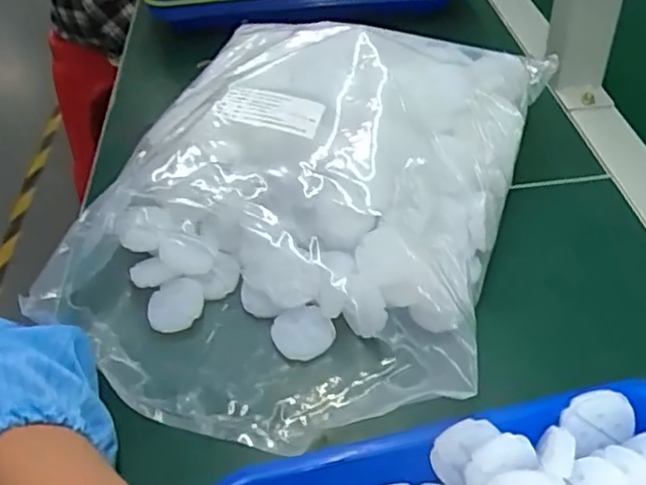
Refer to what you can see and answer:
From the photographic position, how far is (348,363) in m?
0.380

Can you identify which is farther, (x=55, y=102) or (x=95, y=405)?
(x=55, y=102)

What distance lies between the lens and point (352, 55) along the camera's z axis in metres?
0.462

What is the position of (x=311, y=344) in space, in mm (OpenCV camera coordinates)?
(-7, 60, 389)

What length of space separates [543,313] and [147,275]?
10.14 inches

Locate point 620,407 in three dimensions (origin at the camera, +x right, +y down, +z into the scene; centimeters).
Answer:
(14.0, 7.8, 31.0)

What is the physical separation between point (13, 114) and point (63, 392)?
4.717 ft

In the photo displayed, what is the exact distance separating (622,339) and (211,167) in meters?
0.273

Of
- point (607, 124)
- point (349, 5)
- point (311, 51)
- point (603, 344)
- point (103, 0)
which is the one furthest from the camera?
point (103, 0)

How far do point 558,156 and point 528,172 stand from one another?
0.027m

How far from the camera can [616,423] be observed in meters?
0.310

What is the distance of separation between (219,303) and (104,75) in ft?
3.670

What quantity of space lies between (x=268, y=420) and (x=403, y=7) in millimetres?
526

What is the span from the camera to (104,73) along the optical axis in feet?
4.558

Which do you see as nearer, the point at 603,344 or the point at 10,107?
the point at 603,344

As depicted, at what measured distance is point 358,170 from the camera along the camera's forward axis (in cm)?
34.9

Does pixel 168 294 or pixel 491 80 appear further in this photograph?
pixel 491 80

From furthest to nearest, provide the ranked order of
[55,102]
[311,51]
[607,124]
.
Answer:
[55,102] > [607,124] > [311,51]

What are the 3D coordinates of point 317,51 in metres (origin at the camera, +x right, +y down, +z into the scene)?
(-0.004, -0.137, 0.470)

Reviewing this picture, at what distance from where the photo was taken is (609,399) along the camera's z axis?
31.0 centimetres

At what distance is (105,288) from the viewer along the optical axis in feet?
1.503

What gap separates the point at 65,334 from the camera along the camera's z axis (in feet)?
1.141

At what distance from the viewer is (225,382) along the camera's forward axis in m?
0.379
